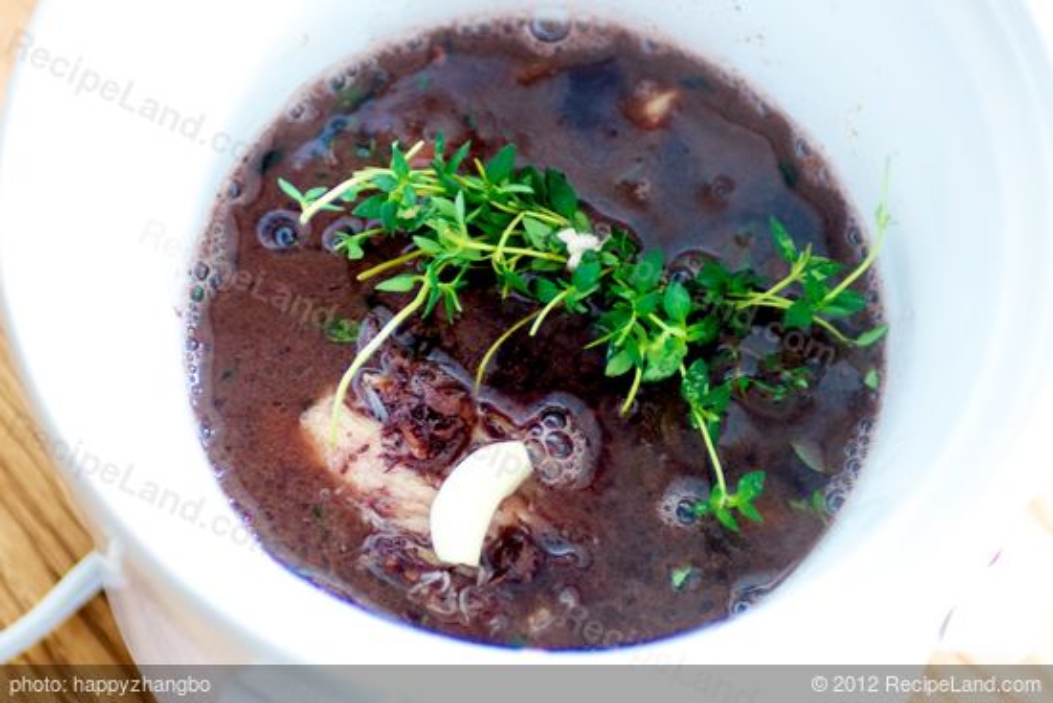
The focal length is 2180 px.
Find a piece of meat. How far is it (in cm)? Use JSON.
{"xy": [381, 474], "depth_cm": 48.7}
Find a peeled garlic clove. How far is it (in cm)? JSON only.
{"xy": [475, 500], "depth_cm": 47.1}
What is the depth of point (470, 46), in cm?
54.4
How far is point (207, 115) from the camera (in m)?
0.506
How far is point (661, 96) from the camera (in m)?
0.539
